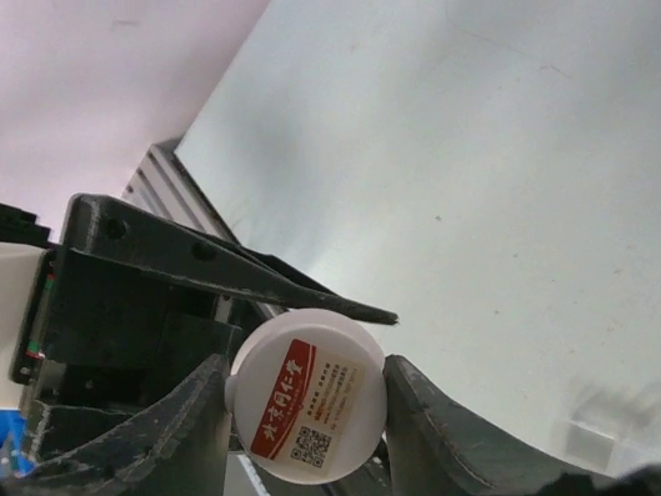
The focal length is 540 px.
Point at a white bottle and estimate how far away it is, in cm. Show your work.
Pixel: (305, 386)
Edge pixels: (306, 309), (306, 484)
Size in the image = 484 - 309 = 175 px
Actual size ≈ 4.5 cm
Depth = focal length * actual size / size in the image = 540 * 4.5 / 175 = 13.9 cm
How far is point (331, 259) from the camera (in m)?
0.526
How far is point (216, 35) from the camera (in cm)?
69.3
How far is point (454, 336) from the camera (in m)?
0.433
